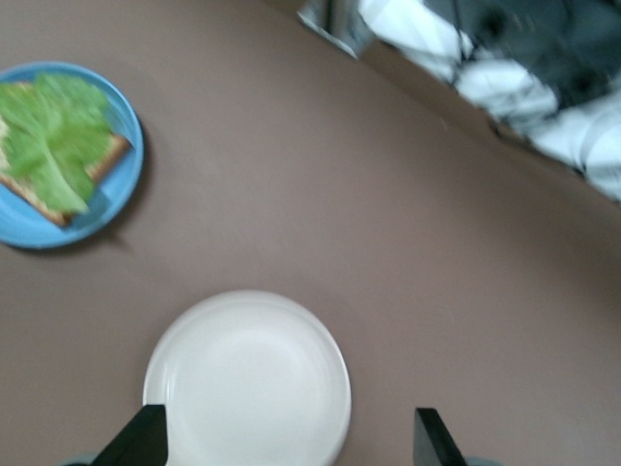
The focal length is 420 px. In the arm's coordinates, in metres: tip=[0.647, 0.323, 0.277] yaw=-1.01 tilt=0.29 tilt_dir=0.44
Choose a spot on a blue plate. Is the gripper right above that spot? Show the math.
Blue plate: pixel (2, 222)
Spot straight below the gripper: (300, 366)
Error right in the picture ≈ -0.305 m
Error up in the picture ≈ 0.149 m
Picture right, in the arm's axes = (cos(yaw), sin(yaw)) = (cos(-1.01), sin(-1.01)) = (0.532, -0.847)
Picture up, in the arm's axes = (-sin(yaw), cos(yaw)) = (0.847, 0.532)
Move = error right × picture right + error up × picture up = -0.305 × (0.532, -0.847) + 0.149 × (0.847, 0.532) = (-0.036, 0.338) m
New position = tip + move = (0.647, 0.323) + (-0.036, 0.338) = (0.611, 0.661) m
Distance to move = √((-0.036)² + 0.338²) = 0.340 m
Lined up (within 0.02 m)? 0.340 ≥ 0.02, so no
